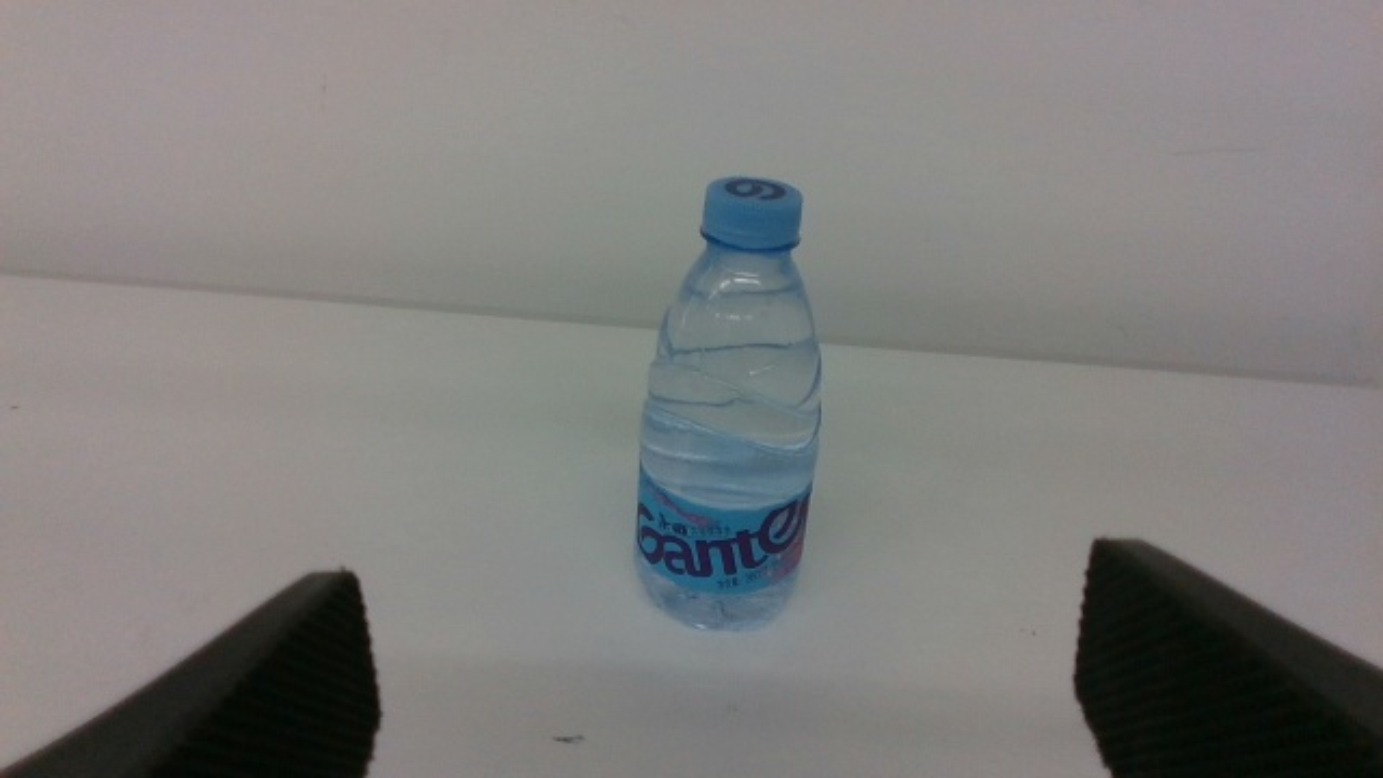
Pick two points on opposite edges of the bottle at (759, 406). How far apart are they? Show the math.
True size ≈ 6.1 cm
Opposite edges: (648, 395), (820, 412)
Size in the image = √((820 - 648)² + (412 - 395)²) = 173 px
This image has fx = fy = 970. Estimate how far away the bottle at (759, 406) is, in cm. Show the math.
Distance from the camera = focal length × true size / size in the image = 970 × 6.1 / 173 = 34.2 cm
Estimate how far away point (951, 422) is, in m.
0.545
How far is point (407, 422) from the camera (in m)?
0.493
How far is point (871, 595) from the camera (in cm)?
41.2
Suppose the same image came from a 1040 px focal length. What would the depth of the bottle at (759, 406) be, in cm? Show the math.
Distance from the camera = focal length × true size / size in the image = 1040 × 6.1 / 173 = 36.7 cm
